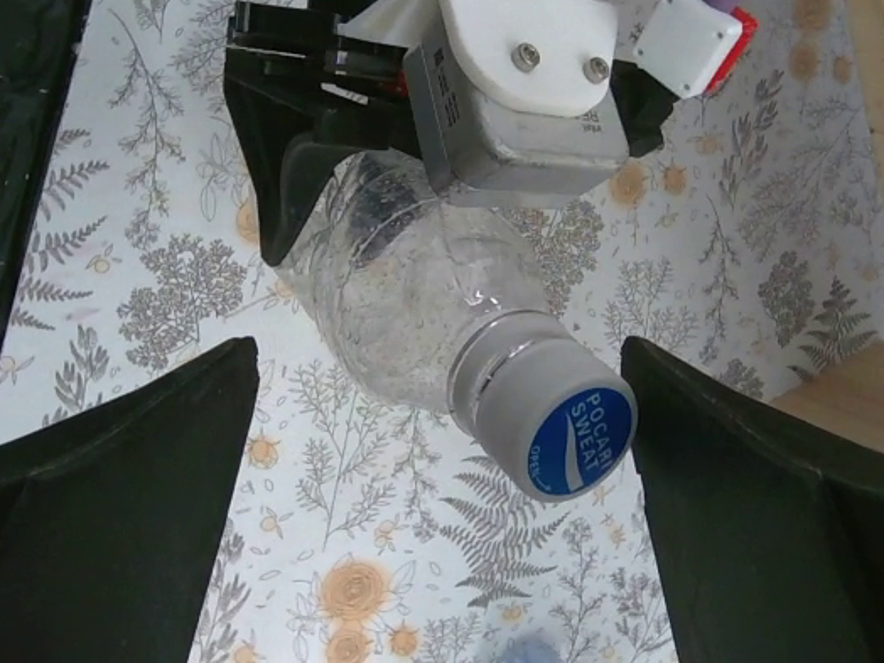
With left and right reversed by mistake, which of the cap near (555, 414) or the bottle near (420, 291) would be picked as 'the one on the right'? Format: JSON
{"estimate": "the bottle"}

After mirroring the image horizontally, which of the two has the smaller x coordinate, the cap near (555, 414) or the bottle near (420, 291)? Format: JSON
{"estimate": "the cap"}

